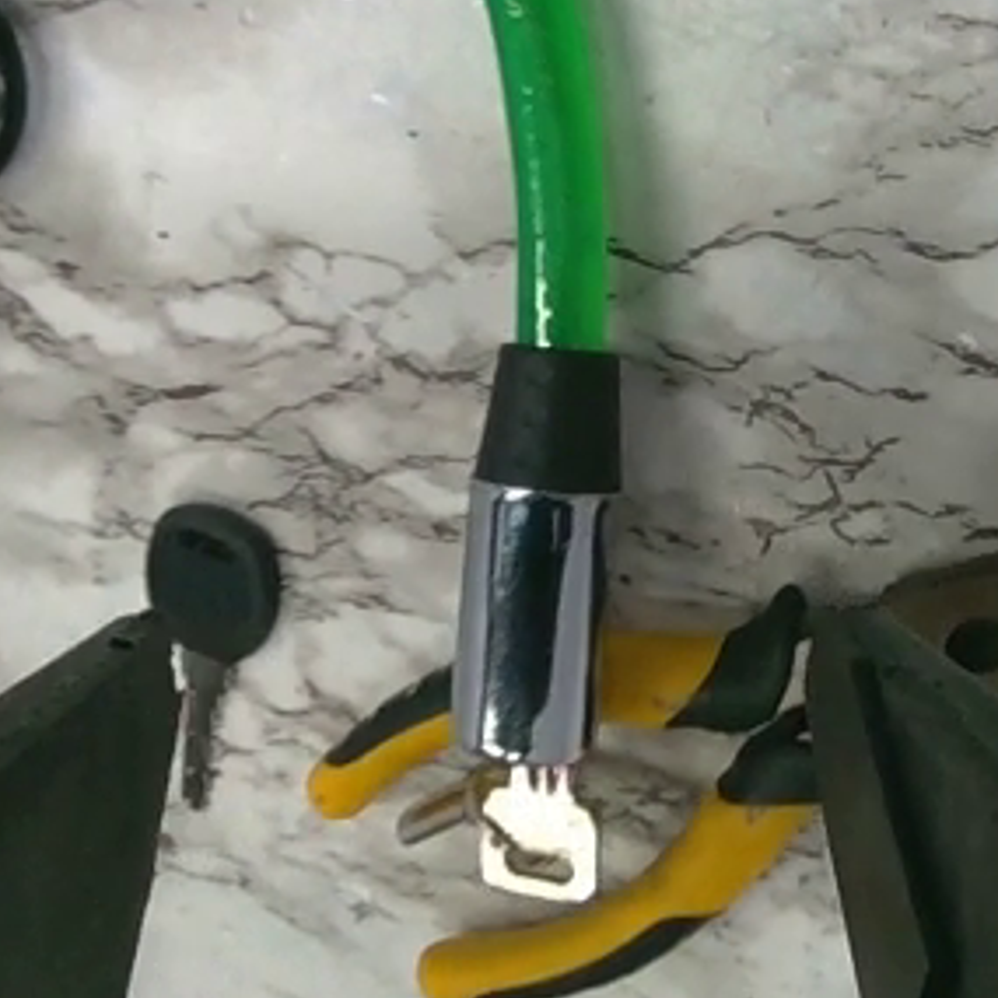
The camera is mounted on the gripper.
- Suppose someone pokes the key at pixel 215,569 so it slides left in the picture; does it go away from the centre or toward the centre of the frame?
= away from the centre
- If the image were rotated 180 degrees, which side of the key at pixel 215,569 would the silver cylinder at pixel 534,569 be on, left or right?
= left
